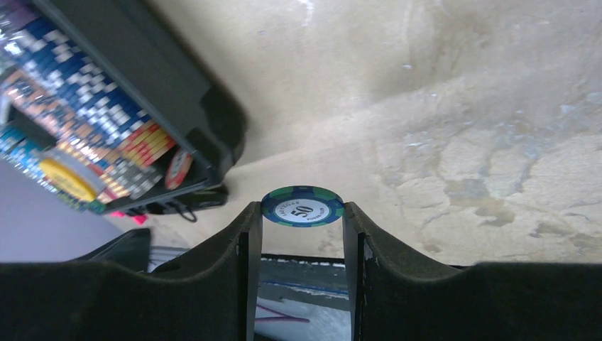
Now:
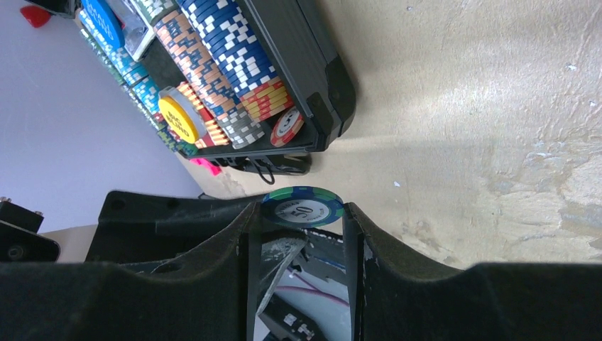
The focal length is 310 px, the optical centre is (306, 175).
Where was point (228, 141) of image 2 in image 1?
[128, 192]
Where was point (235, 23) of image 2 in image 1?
[87, 73]
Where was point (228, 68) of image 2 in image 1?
[93, 121]
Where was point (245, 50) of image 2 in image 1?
[107, 99]
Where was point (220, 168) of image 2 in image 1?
[145, 215]
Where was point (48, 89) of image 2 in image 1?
out of view
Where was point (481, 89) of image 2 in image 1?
[347, 96]
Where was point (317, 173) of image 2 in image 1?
[236, 201]
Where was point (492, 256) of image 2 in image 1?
[409, 243]
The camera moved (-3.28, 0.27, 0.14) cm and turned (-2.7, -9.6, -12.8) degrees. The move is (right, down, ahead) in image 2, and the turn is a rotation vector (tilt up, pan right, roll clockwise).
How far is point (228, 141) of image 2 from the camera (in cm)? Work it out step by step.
Match in image 1: (128, 192)
Lens distortion: small
Corrected for the turn = (128, 192) rotated by (2.7, 9.6, 12.8) degrees = (193, 145)
Shift in x = 193 - 228 = -35 px
Pixels from centre = 193 - 306 = -113 px
Depth = (focal length * move right - pixels from centre * move ahead) / shift = (310 * (-3.28) - (-113) * 0.14) / (-35) = (-1016.8 - (-15.82)) / (-35) = -1000.98 / (-35) = 28.6 cm
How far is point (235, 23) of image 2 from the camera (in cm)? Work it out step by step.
Match in image 1: (87, 73)
Lens distortion: small
Corrected for the turn = (87, 73) rotated by (2.7, 9.6, 12.8) degrees = (180, 29)
Shift in x = 180 - 235 = -55 px
Pixels from centre = 180 - 306 = -126 px
Depth = (focal length * move right - pixels from centre * move ahead) / shift = (310 * (-3.28) - (-126) * 0.14) / (-55) = (-1016.8 - (-17.64)) / (-55) = -999.16 / (-55) = 18.2 cm
